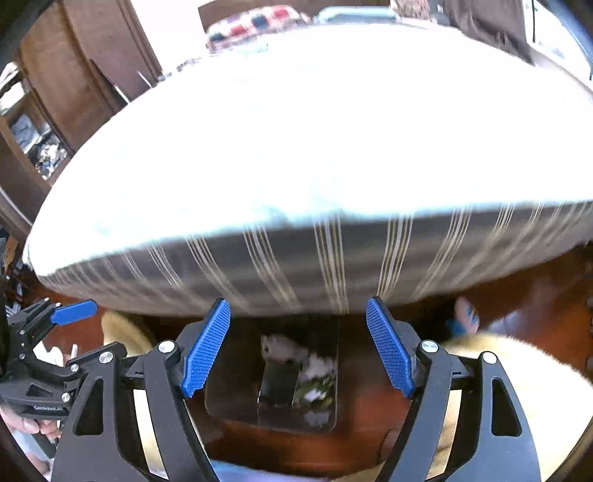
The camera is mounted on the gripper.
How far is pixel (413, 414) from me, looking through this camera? ~0.041 m.
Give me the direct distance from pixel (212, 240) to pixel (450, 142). ~0.155 m.
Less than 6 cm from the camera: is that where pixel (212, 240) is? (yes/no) No.
